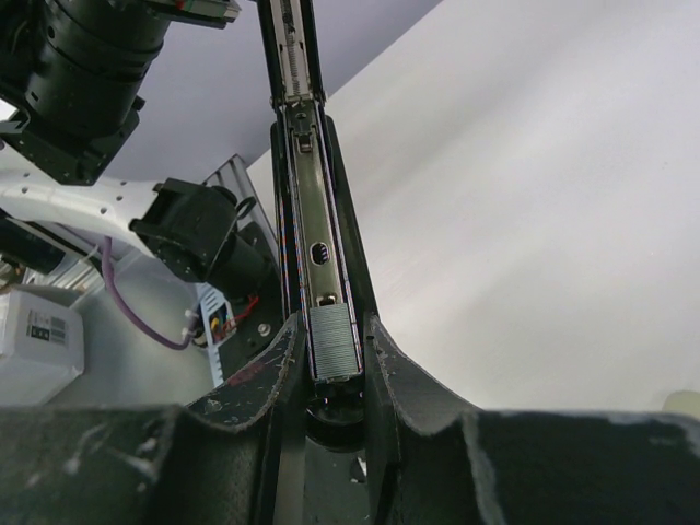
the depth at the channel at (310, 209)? Approximately 14.9 centimetres.
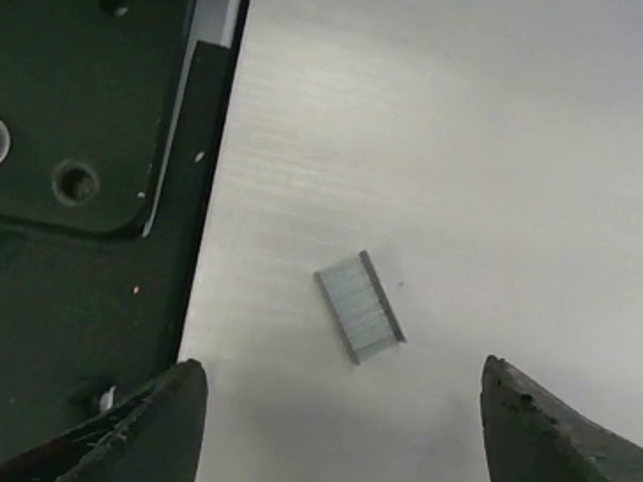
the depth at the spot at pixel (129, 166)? Approximately 15.4 centimetres.
